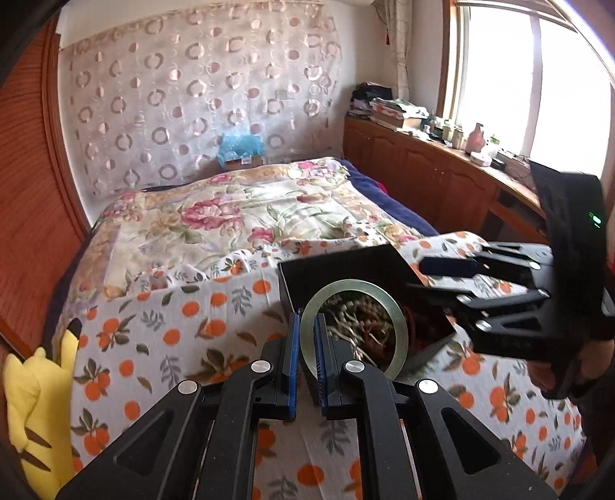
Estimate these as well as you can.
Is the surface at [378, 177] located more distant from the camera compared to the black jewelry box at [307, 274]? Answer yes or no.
Yes.

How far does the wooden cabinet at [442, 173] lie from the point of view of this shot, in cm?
121.7cm.

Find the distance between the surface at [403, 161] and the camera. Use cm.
148.7cm.

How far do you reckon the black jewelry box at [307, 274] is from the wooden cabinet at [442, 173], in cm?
140.2cm.

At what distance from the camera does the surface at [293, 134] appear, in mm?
1816mm.

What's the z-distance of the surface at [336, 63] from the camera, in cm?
149.7cm.

